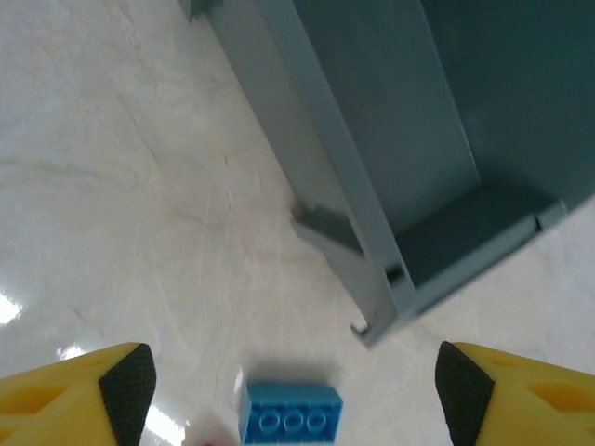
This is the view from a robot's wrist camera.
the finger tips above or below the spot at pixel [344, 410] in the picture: Above.
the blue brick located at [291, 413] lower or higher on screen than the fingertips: Lower.
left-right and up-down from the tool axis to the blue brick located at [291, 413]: Left 0.1 cm, down 13.8 cm.
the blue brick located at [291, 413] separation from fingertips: 16.3 cm.
